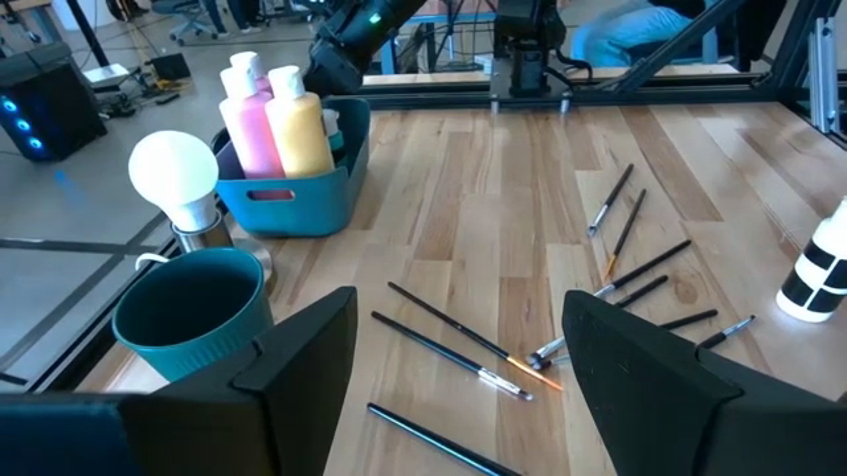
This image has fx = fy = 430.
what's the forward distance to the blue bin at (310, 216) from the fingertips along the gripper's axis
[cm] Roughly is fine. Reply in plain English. The along-axis distance from the fingertips to the blue bin at (310, 216) works out to 31 cm.
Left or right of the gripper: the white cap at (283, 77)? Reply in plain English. To grasp the white cap at (283, 77), the jaws have to slide left.
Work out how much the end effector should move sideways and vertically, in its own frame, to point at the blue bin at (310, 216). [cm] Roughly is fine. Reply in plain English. To center the blue bin at (310, 216) on the tool axis, the gripper moves 13 cm to the left and 7 cm down.
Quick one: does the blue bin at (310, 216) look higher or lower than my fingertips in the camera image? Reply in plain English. In the camera image, the blue bin at (310, 216) appears higher than the fingertips.
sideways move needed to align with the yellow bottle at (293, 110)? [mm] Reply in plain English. The off-center distance of the yellow bottle at (293, 110) from the gripper centerline is 129 mm to the left.
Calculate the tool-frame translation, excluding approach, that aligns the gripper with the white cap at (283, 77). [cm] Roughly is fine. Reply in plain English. To line the gripper up with the white cap at (283, 77) in its own frame, it should move 13 cm to the left and 6 cm up.
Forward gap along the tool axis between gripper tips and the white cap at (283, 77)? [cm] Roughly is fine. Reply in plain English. The fingertips would draw level with the white cap at (283, 77) after a forward move of 30 cm.
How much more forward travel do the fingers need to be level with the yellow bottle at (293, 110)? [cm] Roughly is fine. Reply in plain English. Ignoring sideways offset, the yellow bottle at (293, 110) is ahead of the fingertips along the tool axis by 30 cm.
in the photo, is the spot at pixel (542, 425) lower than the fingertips Yes.
